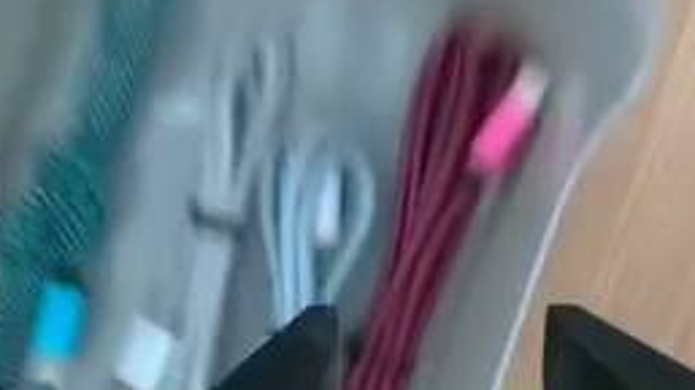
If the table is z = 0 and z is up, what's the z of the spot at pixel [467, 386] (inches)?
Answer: 0.0 in
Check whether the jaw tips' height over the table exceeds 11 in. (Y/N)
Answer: N
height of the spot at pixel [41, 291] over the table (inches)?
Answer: 0.7 in
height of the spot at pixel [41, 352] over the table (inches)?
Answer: 0.7 in
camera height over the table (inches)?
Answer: 9.0 in
